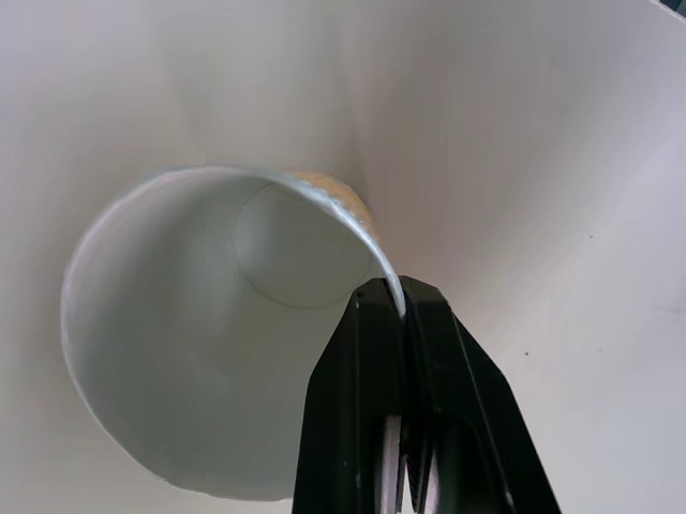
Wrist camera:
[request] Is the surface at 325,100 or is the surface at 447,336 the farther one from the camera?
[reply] surface at 325,100
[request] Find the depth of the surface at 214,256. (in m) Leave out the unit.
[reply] 0.144
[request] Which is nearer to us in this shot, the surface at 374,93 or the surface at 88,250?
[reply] surface at 88,250
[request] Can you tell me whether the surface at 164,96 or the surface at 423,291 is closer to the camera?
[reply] surface at 423,291
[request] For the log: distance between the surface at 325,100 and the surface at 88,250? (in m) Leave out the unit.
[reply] 0.102
